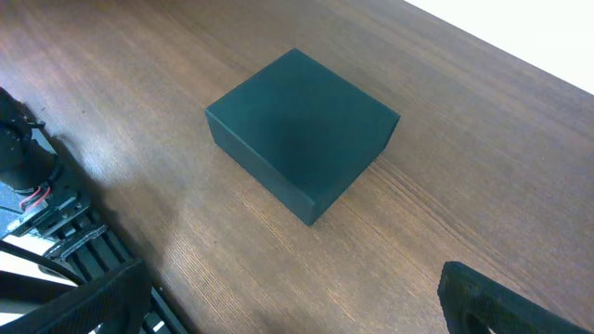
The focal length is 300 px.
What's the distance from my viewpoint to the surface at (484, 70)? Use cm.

58.1 cm.

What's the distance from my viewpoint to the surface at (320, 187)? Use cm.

35.9 cm.

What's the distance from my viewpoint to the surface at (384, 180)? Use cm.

45.8 cm.

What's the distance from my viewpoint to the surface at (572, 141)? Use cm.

49.7 cm.

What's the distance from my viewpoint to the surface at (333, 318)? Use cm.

36.4 cm.

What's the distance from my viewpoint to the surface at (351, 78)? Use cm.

56.7 cm.

